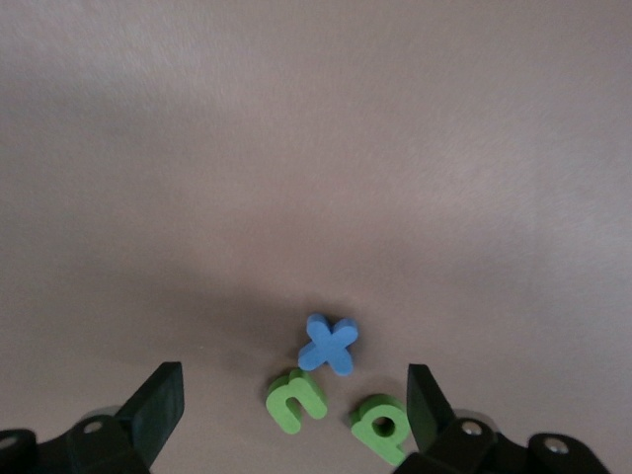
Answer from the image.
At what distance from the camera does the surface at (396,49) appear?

0.147 meters.

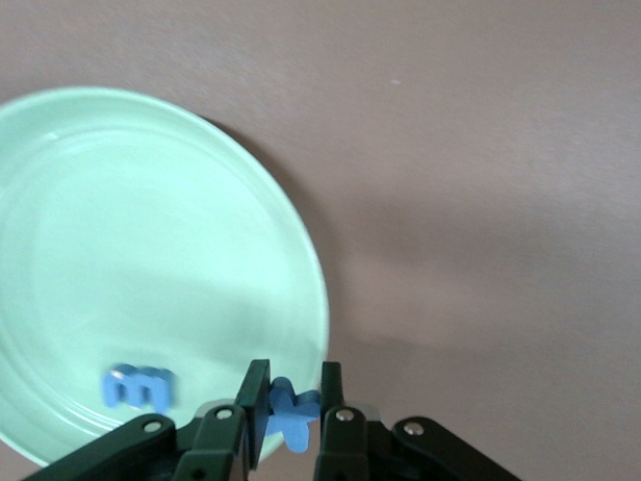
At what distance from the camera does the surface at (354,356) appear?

0.211 meters.

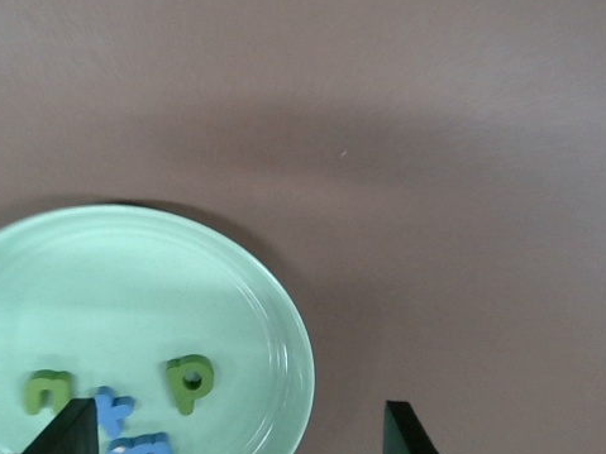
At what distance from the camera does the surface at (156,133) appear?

0.235 meters.

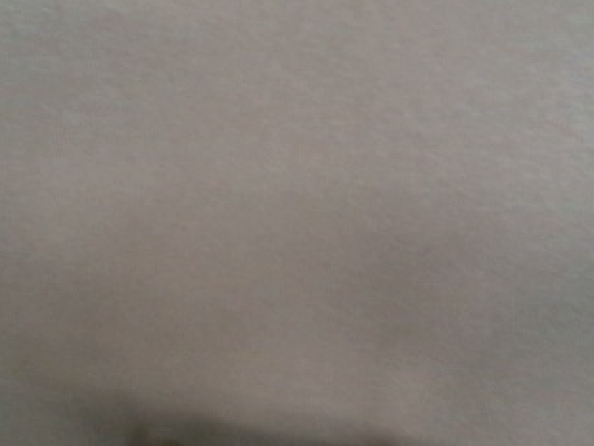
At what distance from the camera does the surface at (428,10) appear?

0.135 meters.

